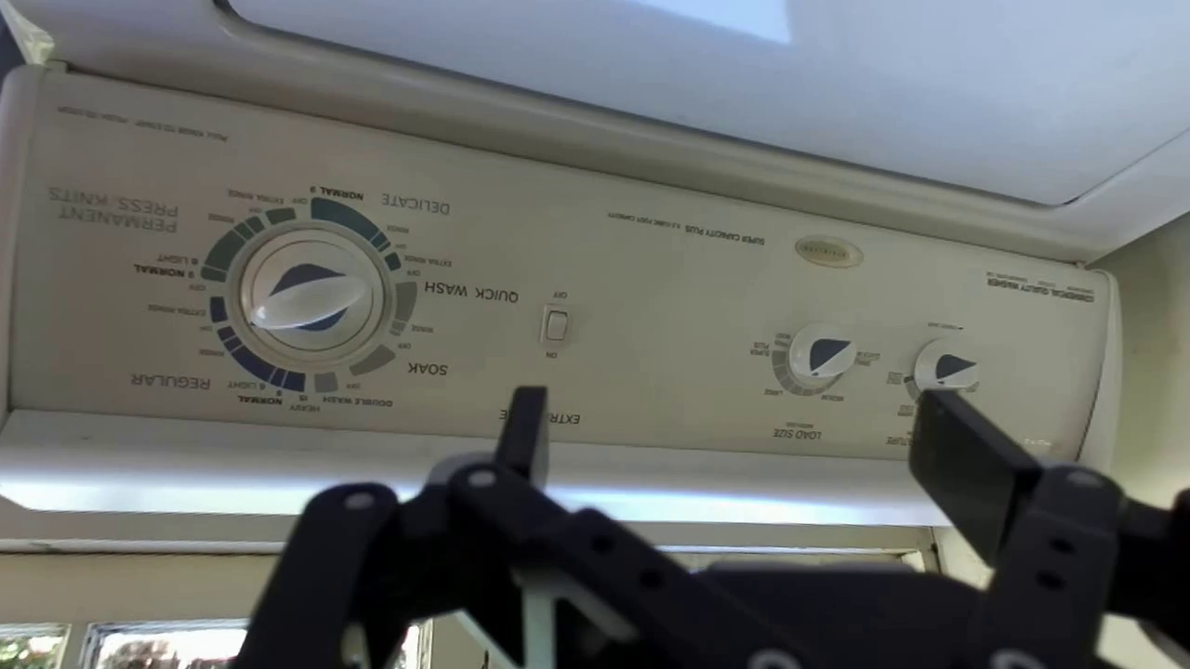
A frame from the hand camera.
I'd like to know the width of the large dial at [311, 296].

Roughly 0.089 meters.

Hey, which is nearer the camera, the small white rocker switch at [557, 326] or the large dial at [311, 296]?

The large dial.

